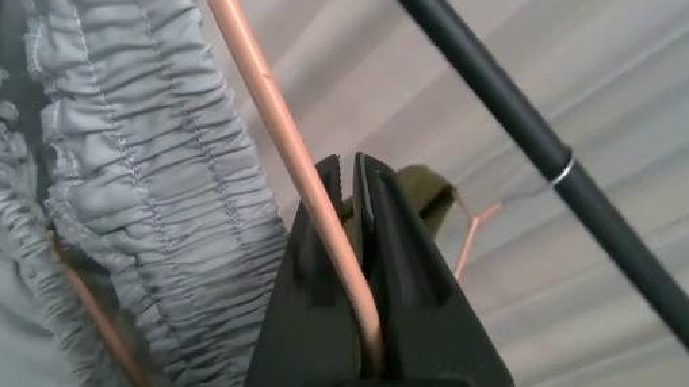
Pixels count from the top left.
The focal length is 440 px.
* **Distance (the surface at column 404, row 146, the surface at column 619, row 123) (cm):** 43.7
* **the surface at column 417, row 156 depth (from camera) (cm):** 104.8
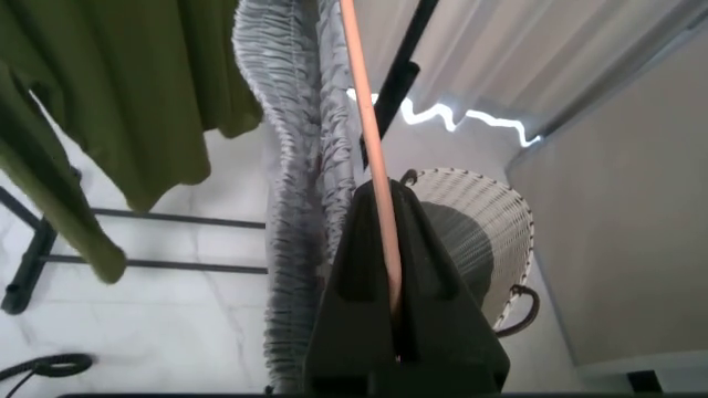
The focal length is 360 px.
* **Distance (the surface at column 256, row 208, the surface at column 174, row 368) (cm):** 49.5
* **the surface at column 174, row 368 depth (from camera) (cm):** 87.2
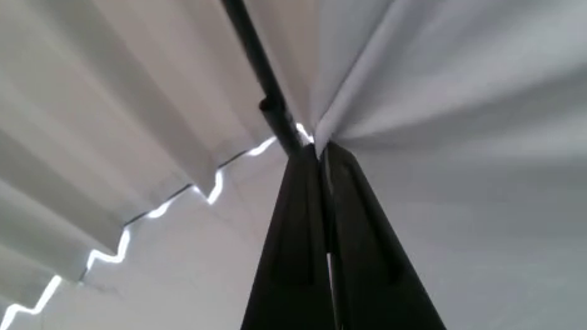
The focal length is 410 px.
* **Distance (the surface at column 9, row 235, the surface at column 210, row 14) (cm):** 92.8
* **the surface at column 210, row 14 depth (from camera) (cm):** 113.8
